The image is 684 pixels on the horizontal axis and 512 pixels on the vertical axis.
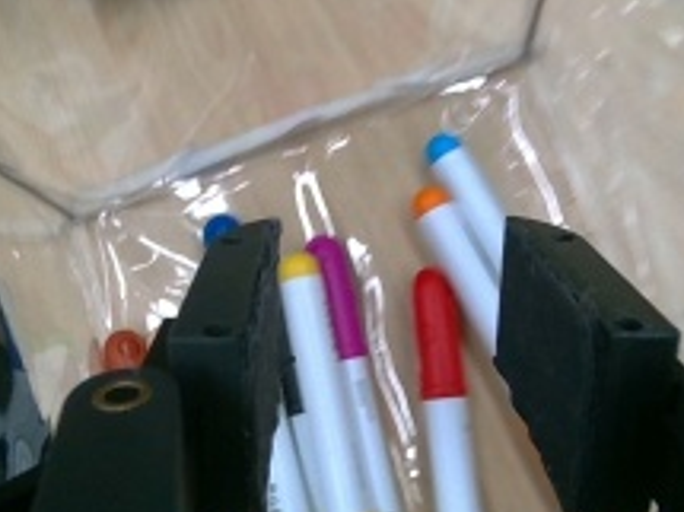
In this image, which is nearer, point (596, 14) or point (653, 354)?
point (653, 354)

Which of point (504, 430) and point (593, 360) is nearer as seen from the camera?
point (593, 360)

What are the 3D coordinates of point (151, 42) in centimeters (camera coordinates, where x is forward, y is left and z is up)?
(29.6, 8.3, 9.3)

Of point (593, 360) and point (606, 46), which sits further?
point (606, 46)

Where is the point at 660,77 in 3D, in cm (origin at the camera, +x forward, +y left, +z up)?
(27.5, -12.7, 7.2)

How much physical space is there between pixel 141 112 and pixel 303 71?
71 millimetres

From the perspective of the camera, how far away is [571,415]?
8.0cm

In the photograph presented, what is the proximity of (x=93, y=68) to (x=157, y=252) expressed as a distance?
0.090 meters

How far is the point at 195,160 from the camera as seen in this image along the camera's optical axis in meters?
0.277

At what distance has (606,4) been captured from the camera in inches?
11.15

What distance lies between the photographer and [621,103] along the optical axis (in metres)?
0.274

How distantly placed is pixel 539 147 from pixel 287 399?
13.7cm

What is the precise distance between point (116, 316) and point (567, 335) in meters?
0.222

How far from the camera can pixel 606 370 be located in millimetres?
73

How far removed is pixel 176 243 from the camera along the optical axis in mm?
275

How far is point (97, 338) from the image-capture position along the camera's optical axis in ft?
0.886

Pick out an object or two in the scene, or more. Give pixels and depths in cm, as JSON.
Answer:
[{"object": "markers", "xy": [345, 383], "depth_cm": 24.4}]

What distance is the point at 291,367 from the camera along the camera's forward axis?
245 millimetres
